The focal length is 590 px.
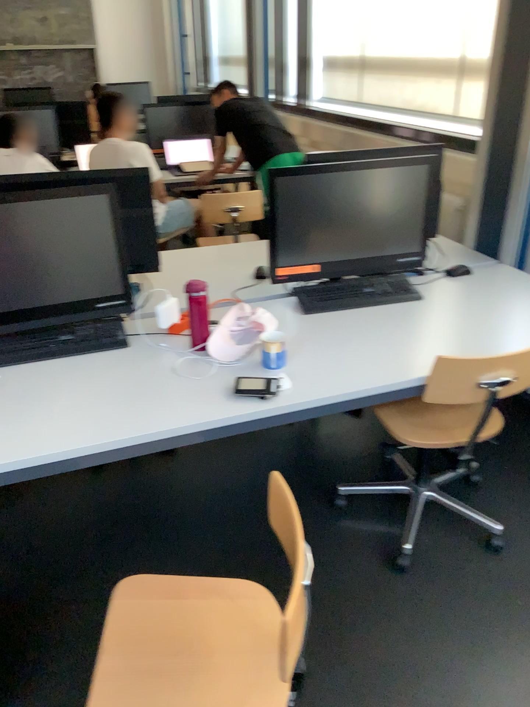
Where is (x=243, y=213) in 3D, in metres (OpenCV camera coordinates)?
(-0.13, -0.81, 3.59)

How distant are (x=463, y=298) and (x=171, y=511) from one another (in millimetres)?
1339

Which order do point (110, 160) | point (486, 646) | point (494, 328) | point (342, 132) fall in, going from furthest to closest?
point (342, 132)
point (110, 160)
point (494, 328)
point (486, 646)

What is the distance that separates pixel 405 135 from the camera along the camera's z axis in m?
3.57

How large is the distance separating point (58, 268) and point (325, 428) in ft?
4.57

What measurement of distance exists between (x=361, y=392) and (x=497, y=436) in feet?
4.21

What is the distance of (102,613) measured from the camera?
179 cm

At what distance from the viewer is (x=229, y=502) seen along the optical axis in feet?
7.39

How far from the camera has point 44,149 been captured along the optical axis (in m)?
4.34

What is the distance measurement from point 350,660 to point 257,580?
368 mm

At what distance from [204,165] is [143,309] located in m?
2.25

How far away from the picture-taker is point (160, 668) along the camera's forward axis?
1.20 meters

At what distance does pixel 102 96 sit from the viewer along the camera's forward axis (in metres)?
3.59

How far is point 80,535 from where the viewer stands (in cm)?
209

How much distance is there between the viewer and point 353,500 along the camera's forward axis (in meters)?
2.26

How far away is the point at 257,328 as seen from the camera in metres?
1.84

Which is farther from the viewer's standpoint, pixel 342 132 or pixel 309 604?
pixel 342 132

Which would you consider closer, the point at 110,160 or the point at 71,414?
the point at 71,414

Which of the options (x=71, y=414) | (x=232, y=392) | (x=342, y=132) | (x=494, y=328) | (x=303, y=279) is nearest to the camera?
(x=71, y=414)

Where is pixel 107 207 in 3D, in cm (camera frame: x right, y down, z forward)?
(-48, -43, 181)

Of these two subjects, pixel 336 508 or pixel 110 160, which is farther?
pixel 110 160

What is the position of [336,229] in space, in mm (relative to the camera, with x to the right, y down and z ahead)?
(252, -403, 2031)

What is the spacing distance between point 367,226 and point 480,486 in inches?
43.7
